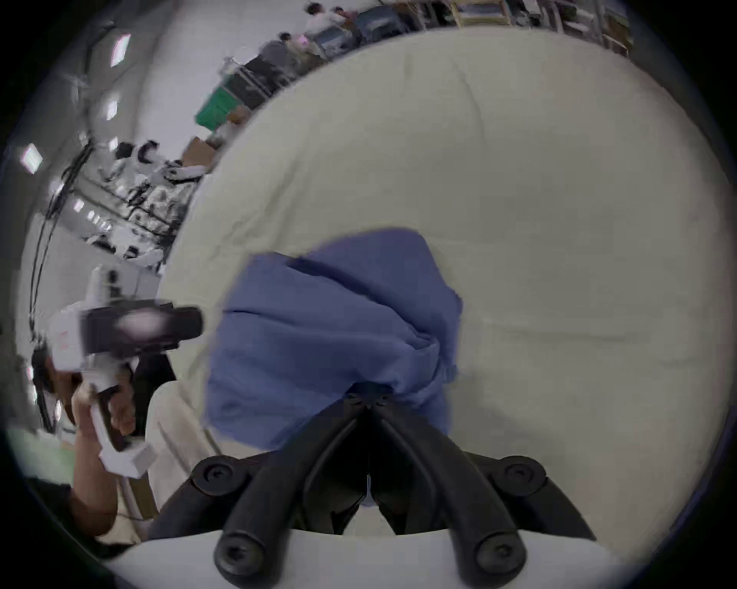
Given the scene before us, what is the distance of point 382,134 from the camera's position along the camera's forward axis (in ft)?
0.70

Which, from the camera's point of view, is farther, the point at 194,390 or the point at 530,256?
the point at 194,390

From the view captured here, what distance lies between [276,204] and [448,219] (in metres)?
0.23

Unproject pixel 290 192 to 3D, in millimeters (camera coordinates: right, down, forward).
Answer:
(-102, -135, 255)

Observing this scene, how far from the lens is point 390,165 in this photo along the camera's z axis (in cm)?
19.2

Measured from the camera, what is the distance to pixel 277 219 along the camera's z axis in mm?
248

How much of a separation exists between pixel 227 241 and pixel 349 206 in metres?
0.24

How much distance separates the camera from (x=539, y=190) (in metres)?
0.12

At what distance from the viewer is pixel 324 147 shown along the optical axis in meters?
0.26

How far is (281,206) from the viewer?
0.832 ft

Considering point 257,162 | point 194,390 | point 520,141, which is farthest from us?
point 257,162

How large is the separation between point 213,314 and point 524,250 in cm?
36.9

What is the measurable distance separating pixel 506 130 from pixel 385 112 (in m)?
0.16

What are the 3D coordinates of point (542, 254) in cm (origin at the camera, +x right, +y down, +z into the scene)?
(11.6, -2.7, 11.4)

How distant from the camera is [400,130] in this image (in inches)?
7.99

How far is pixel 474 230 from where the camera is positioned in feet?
0.46

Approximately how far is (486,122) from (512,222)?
131 millimetres

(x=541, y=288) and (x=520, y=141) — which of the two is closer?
(x=541, y=288)

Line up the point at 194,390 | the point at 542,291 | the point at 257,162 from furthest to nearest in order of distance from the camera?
the point at 257,162
the point at 194,390
the point at 542,291

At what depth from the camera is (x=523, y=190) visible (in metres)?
0.13

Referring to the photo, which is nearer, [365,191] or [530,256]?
[530,256]

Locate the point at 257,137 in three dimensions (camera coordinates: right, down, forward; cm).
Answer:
(-30.0, -42.8, 44.1)

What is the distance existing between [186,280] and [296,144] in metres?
0.36
